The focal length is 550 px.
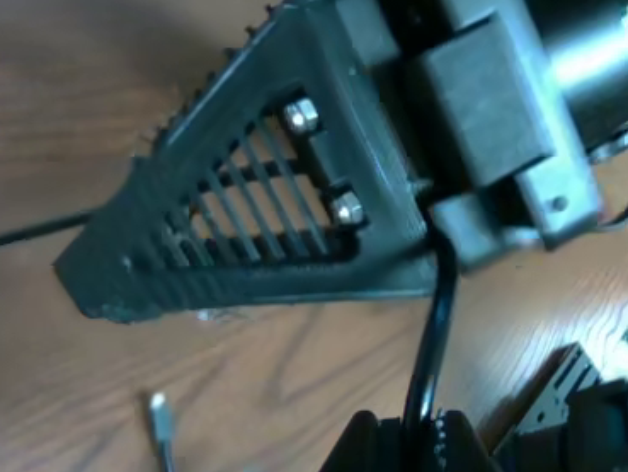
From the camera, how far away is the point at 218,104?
4.60 inches

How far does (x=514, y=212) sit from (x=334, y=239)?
0.041 m

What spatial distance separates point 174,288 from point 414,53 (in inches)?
2.89

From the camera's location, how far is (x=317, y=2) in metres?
0.108

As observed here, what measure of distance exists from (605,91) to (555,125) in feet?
0.122

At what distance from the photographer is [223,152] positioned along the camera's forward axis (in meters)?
0.121

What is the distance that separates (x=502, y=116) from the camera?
99 mm

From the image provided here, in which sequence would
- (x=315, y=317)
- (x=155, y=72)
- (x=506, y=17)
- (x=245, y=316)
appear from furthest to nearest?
(x=155, y=72) → (x=315, y=317) → (x=245, y=316) → (x=506, y=17)

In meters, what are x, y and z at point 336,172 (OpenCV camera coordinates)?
(0.005, -0.013, 0.118)

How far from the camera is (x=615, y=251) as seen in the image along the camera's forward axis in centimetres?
81.4

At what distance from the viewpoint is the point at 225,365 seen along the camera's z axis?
42.1 centimetres

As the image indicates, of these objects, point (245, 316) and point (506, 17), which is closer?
point (506, 17)

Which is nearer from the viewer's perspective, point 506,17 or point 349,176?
point 506,17

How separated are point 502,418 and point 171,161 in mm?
507

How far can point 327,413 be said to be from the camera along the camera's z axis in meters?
0.443

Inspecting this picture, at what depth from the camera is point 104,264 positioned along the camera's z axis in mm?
130

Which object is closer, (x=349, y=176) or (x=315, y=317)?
(x=349, y=176)

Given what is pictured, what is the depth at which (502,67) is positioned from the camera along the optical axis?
9.7 centimetres

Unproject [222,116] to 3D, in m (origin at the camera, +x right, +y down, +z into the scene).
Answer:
(-0.018, -0.024, 0.118)

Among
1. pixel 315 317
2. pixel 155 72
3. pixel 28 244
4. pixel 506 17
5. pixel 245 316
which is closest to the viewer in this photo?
pixel 506 17

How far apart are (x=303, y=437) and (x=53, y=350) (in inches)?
7.10

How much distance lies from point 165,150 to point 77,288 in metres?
0.037

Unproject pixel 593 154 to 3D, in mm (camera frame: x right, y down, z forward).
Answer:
(72, -21, 133)
